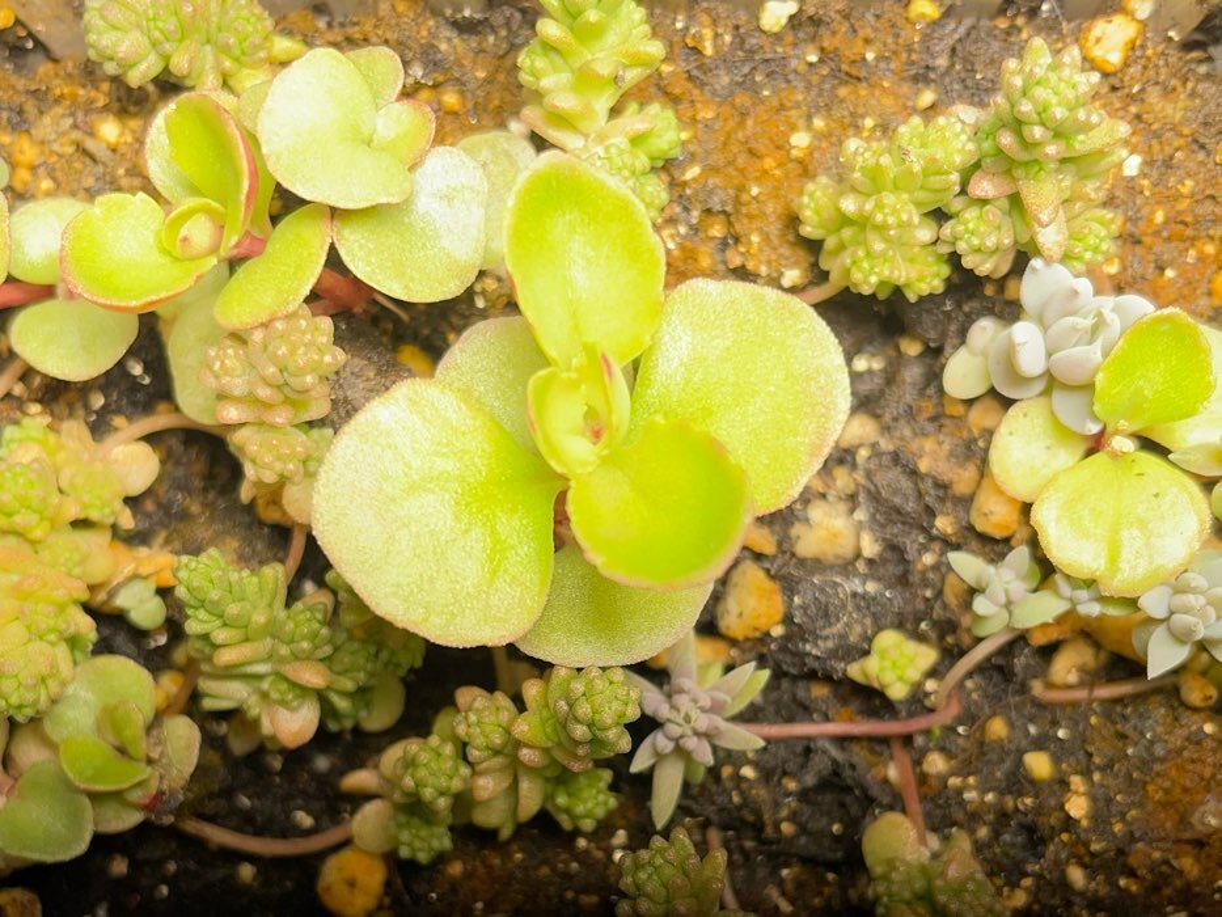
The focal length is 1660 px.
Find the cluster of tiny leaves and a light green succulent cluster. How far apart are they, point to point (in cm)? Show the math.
Cluster of tiny leaves: pixel (977, 187), depth: about 12.0 cm
Light green succulent cluster: pixel (500, 764), depth: about 11.9 cm
Difference across the image: about 5.4 cm
Depth difference = 12.0 - 11.9 = 0.1 cm
Distance = sqrt(difference across the image^2 + depth difference^2) = sqrt(5.4^2 + 0.1^2) = 5.4 cm
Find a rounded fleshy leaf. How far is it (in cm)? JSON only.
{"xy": [436, 516], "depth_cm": 10.3}
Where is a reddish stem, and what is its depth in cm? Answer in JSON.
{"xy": [859, 725], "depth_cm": 12.5}
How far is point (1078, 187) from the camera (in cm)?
12.1
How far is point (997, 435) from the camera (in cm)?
12.2
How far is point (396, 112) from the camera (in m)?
0.117
